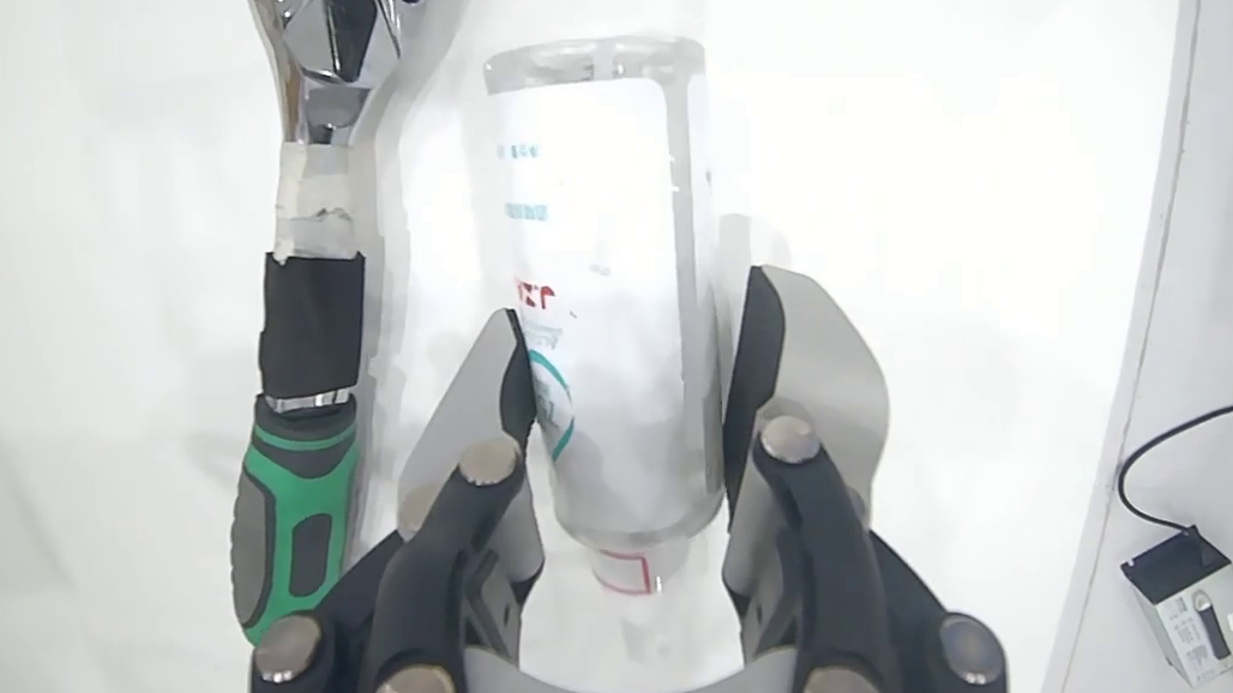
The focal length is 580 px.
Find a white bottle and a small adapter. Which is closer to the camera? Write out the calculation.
White bottle: at (602, 124), depth ≈ 9.9 cm
Small adapter: at (1183, 580), depth ≈ 74.5 cm
Depths: 9.9 < 74.5
Answer: white bottle
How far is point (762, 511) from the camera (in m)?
0.08
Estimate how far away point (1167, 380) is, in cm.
72.0
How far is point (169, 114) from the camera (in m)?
0.13
